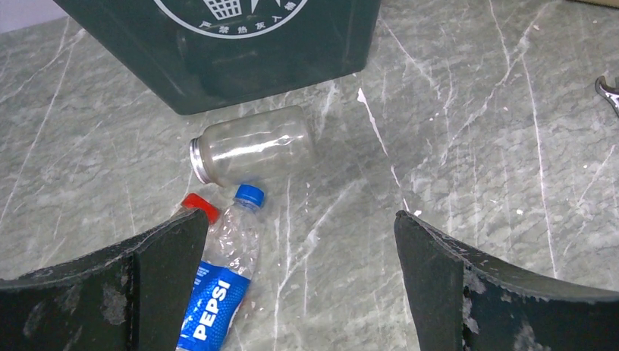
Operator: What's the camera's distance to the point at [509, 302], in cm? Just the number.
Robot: 6.2
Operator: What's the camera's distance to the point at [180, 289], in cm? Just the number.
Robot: 12.0
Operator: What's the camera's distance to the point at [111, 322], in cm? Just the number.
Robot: 8.0
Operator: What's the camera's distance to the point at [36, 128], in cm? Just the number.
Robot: 44.7
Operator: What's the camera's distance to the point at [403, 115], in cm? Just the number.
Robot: 40.9
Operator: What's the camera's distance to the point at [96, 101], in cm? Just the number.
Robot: 45.4
